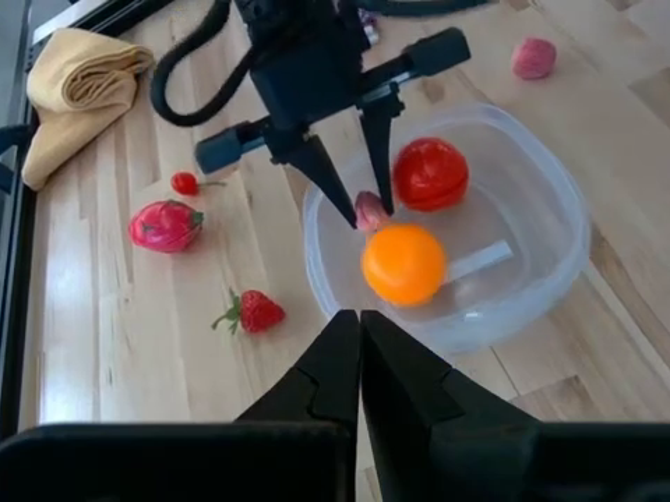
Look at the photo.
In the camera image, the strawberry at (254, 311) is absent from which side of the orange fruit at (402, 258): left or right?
Right.

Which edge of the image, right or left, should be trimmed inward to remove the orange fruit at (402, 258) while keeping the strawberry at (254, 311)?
Right.

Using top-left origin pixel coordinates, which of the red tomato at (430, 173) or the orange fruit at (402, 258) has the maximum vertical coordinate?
The orange fruit.

